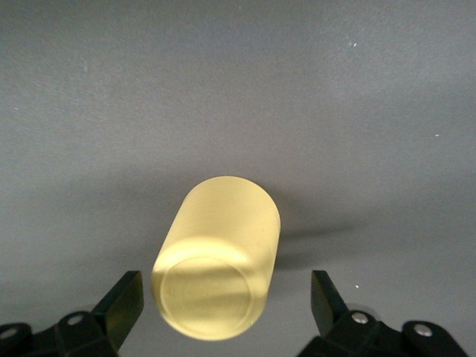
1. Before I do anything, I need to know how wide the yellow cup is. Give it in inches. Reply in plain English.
roughly 2.2 inches
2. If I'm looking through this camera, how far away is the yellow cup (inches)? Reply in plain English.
Around 5.0 inches.
